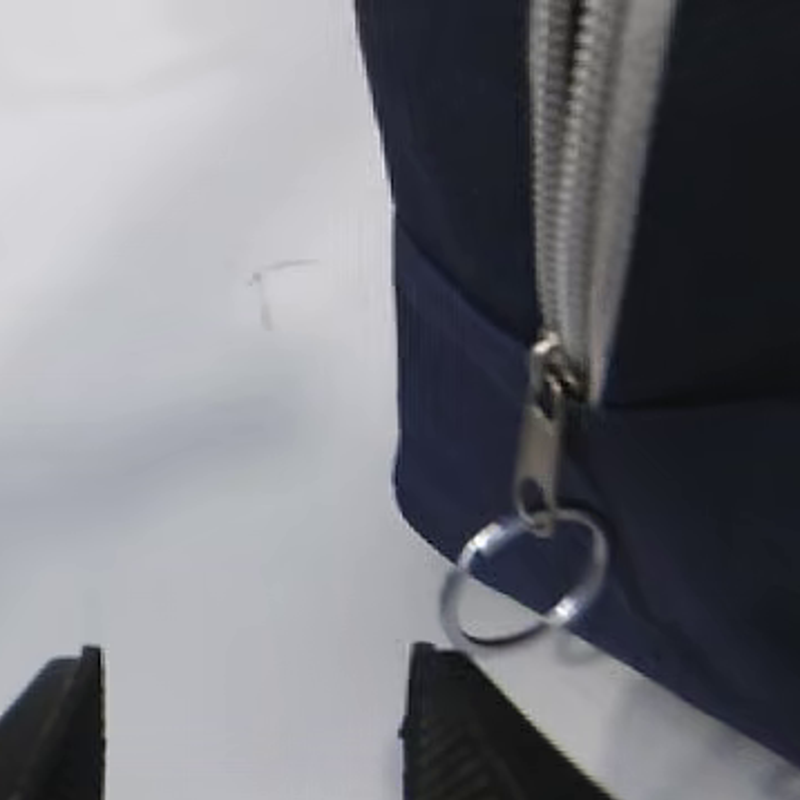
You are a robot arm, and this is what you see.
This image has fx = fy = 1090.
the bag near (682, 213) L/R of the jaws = Right.
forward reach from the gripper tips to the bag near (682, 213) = 2.1 centimetres.
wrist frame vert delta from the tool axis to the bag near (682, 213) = Up 5.1 centimetres.
